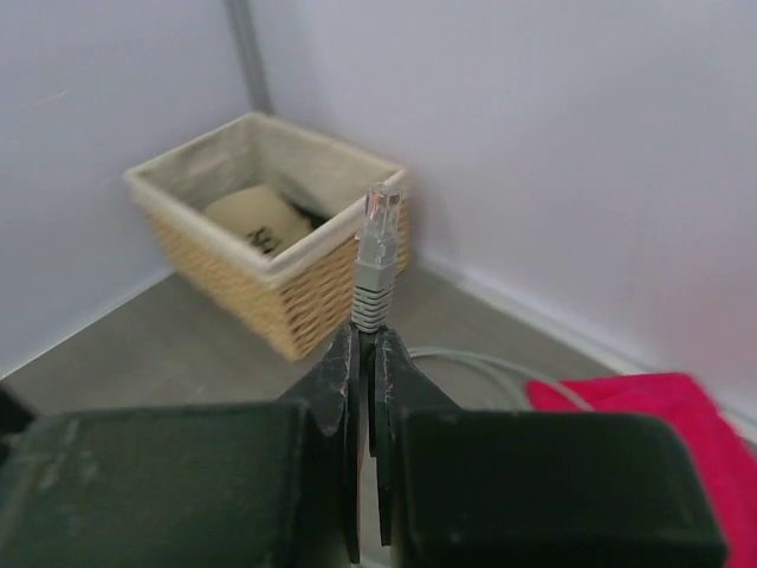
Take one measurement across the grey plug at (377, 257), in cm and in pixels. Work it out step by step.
Actual size ≈ 1.1 cm
Opposite edges: (357, 256), (396, 259)
Size in pixels = √((396 − 357)² + (259 − 256)²) = 39 px
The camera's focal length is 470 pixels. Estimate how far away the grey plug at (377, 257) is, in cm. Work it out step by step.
Distance from the camera = focal length × actual size ÷ size in pixels = 470 × 1.1 ÷ 39 = 13.3 cm
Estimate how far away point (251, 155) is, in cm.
83.4
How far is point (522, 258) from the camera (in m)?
0.646
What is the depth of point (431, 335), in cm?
66.1
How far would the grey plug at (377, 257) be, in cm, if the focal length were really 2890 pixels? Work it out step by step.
Distance from the camera = focal length × actual size ÷ size in pixels = 2890 × 1.1 ÷ 39 = 81.5 cm
